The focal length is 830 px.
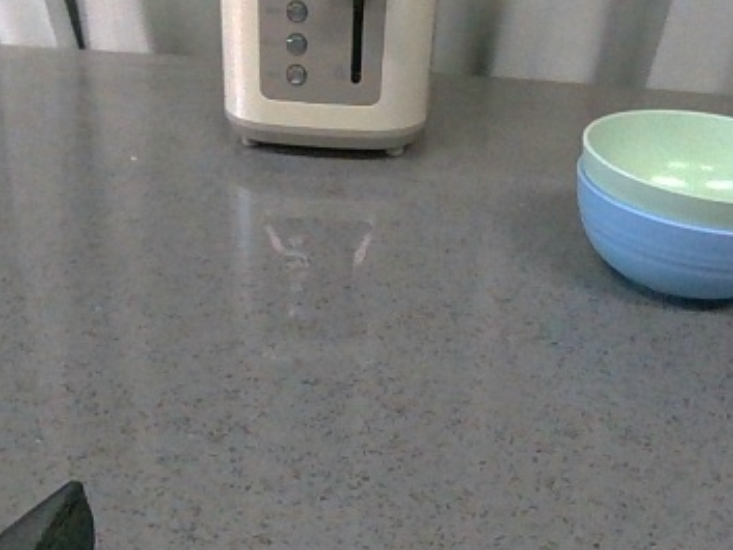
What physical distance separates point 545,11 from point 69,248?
1.720ft

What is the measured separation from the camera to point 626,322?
0.43 metres

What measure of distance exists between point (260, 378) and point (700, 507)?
190 millimetres

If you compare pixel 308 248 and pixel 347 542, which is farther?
pixel 308 248

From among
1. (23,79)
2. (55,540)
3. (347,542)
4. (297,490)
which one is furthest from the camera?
(23,79)

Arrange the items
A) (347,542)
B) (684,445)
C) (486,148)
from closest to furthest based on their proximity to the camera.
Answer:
1. (347,542)
2. (684,445)
3. (486,148)

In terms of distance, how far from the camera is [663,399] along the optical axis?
37.1 cm

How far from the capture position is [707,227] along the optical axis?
40.5 cm

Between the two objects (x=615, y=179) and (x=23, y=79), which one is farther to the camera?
(x=23, y=79)

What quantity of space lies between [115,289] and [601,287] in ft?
0.86

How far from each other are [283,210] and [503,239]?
141mm

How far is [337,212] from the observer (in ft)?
1.76

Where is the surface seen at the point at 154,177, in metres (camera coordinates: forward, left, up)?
(0.577, 0.147, 0.067)

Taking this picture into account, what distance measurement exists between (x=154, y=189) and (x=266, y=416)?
0.26 m

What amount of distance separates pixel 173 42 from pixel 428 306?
1.836 ft

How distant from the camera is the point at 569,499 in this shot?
0.31 metres

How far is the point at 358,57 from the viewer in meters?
0.58

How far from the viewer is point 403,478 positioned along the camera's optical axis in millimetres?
318

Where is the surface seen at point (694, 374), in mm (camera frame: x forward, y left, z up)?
(389, -154, -47)

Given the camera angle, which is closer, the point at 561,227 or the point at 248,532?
the point at 248,532

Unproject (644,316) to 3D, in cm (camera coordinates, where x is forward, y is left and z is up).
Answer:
(43.3, -14.5, -2.2)

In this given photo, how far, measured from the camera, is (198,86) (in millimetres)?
771

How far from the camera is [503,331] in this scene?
1.361 ft
